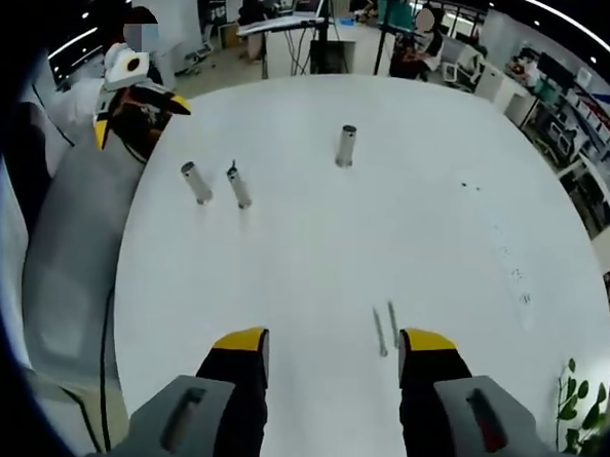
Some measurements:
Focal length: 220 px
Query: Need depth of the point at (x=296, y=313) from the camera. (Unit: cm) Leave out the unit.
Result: 21
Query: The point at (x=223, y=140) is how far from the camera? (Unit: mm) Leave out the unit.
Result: 363
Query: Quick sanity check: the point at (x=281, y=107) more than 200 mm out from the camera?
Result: Yep
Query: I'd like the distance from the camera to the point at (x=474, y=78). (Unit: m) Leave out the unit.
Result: 1.79
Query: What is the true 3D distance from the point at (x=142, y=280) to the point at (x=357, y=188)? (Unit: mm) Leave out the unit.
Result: 324
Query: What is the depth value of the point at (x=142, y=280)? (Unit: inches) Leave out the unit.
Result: 9
